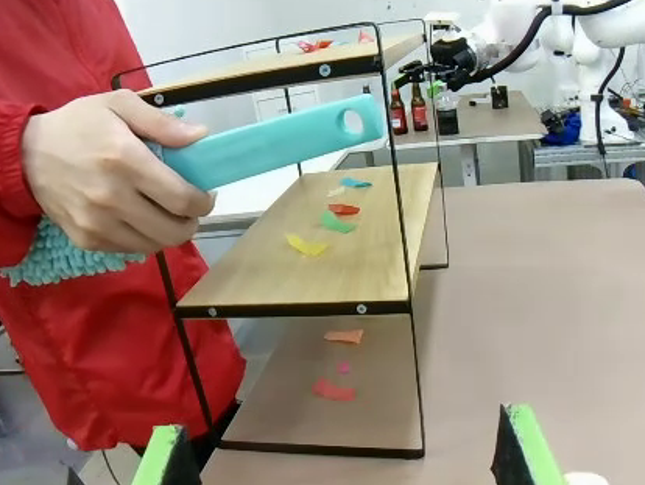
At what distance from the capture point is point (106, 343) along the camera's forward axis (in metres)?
0.638

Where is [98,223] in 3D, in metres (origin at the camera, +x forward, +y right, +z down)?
(0.309, -0.129, -0.011)

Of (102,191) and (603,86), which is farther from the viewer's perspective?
(603,86)

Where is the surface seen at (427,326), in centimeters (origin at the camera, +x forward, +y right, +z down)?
(68.3, 13.0, 10.3)

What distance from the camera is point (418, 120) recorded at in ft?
7.311

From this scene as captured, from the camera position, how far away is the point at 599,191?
3.391 feet

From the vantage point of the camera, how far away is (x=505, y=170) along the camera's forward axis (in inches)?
139.54

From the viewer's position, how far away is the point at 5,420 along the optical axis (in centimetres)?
203.9

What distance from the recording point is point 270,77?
0.375m

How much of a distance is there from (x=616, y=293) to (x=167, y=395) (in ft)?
1.947

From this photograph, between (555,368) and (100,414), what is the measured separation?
535 mm

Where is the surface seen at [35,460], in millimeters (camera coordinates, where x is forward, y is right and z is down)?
(1784, -1053, 796)

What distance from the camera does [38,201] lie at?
1.066 feet

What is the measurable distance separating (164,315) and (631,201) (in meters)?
0.838

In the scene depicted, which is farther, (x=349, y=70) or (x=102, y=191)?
(x=349, y=70)

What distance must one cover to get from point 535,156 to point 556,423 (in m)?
1.701

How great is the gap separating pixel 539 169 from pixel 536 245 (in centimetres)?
131.2

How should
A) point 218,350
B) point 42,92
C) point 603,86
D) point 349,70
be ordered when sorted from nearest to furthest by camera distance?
1. point 349,70
2. point 42,92
3. point 218,350
4. point 603,86

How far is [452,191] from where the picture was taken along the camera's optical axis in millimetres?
1148

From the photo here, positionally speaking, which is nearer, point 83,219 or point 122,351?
point 83,219

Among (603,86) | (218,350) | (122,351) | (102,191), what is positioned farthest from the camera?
(603,86)

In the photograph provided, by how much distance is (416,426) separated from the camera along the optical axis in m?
0.515

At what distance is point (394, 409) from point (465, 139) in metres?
1.619
